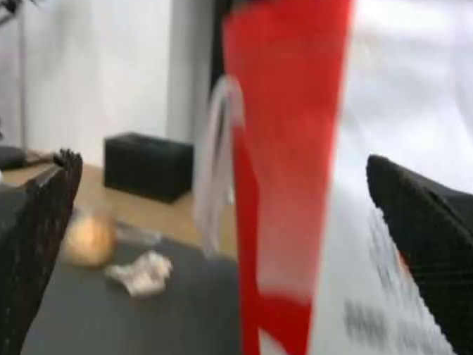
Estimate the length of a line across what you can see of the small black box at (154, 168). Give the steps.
True size ≈ 22.2 cm
Edges: (104, 158), (191, 176)
Size in pixels = √((191 − 104)² + (176 − 158)²) = 89 px
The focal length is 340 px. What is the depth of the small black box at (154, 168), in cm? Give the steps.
Distance from the camera = focal length × true size ÷ size in pixels = 340 × 22.2 ÷ 89 = 84.8 cm
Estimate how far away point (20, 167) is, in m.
0.956
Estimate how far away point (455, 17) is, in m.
0.147
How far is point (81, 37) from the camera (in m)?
1.021
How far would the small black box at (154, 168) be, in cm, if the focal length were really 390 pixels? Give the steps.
Distance from the camera = focal length × true size ÷ size in pixels = 390 × 22.2 ÷ 89 = 97.3 cm
